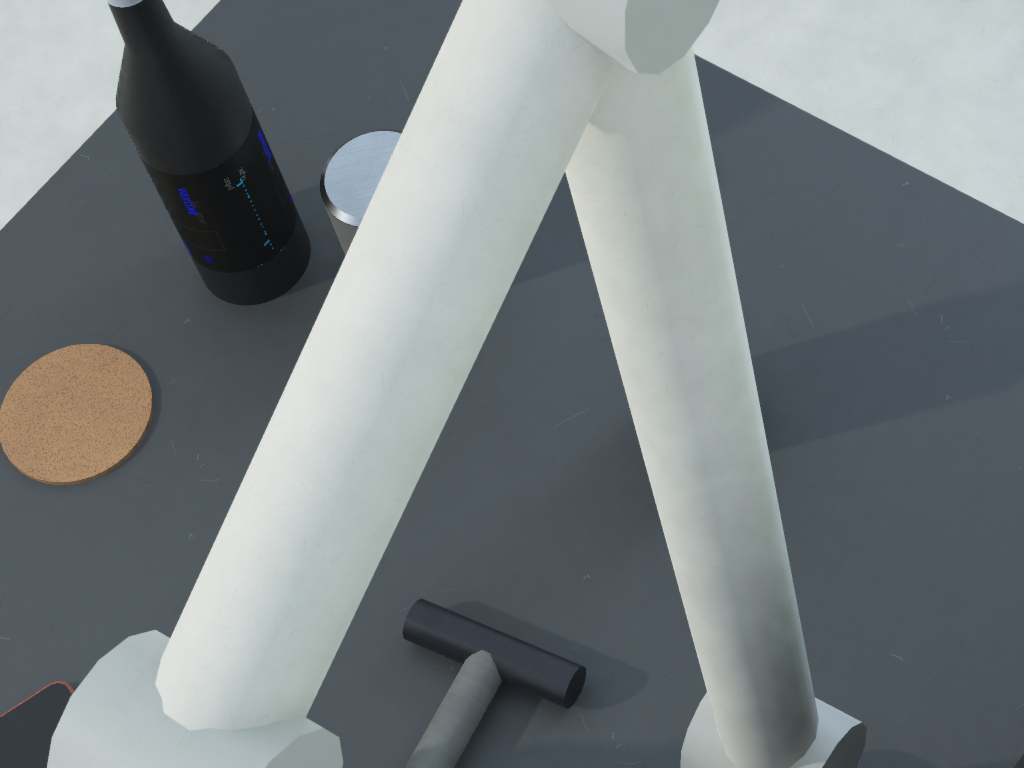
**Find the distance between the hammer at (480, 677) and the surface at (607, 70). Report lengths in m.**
About 0.8 meters apart.

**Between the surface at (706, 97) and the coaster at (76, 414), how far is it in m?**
approx 0.5 meters

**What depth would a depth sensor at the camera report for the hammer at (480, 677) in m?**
Around 1.5 meters.

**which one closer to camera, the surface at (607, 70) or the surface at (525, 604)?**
Should be the surface at (607, 70).

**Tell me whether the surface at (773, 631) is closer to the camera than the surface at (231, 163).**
Yes

